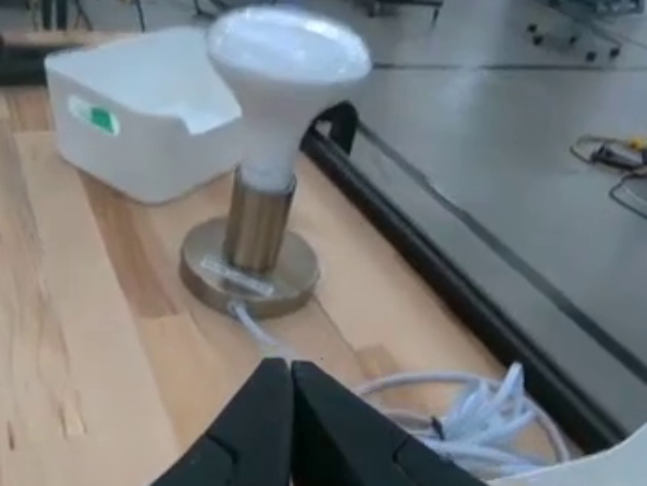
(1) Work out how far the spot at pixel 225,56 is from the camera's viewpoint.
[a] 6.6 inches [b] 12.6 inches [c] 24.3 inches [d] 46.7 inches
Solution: b
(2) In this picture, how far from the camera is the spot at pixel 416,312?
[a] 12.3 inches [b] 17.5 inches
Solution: b
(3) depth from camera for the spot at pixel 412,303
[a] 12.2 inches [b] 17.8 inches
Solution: b
